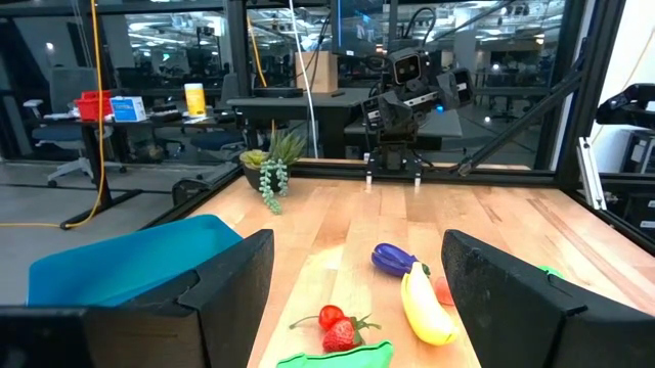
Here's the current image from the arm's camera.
Judging by the image, how wide do you think the banana is (m)?
0.032 m

Looking at this photo, what's the depth of the eggplant (m)?
0.399 m

Farther one, the banana or the blue tupperware?
The blue tupperware

